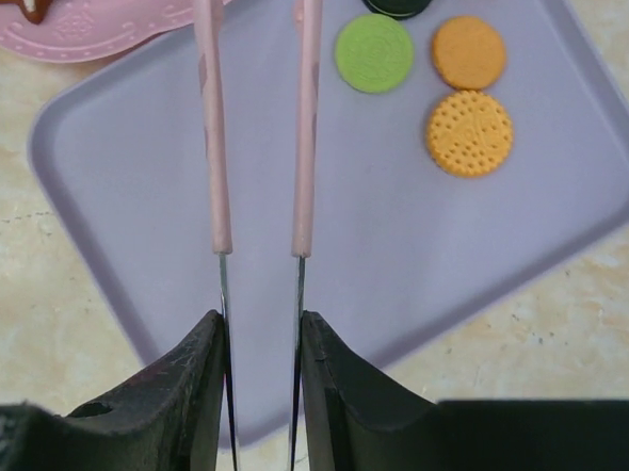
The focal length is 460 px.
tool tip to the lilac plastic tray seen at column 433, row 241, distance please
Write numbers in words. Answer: one hundred fifty-one millimetres
